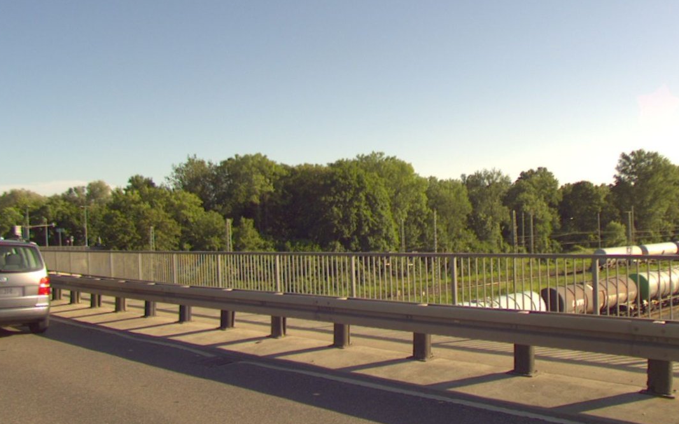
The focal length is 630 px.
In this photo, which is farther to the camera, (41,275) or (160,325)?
(160,325)

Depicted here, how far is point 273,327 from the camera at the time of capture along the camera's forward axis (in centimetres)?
987

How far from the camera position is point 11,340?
10.2 meters

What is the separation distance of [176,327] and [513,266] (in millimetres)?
5536

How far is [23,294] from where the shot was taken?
31.2ft

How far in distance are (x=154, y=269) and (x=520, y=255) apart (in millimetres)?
11759

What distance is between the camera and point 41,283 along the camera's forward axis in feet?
31.4

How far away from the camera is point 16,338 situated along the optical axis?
1033 cm

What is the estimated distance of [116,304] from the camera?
13.0 meters

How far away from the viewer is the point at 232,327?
10133mm

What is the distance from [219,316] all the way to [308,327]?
250 centimetres

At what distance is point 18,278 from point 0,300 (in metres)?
0.36

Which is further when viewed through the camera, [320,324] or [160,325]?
[160,325]

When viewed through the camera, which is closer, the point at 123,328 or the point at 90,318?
the point at 123,328

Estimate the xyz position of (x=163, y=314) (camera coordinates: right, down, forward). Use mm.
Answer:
(-3360, 1911, 12297)

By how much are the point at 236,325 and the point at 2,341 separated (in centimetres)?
365

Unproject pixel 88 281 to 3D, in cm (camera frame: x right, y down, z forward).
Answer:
(-515, 141, 1328)

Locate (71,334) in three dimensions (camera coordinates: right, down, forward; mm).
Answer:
(-4340, 1943, 10452)

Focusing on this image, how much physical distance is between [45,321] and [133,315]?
2.84 m

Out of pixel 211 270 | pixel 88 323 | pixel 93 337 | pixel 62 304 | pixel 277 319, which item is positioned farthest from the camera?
pixel 211 270

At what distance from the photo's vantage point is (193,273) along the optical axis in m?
16.3

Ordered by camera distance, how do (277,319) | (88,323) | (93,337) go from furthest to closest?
(88,323)
(93,337)
(277,319)

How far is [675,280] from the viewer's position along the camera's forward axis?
308 inches
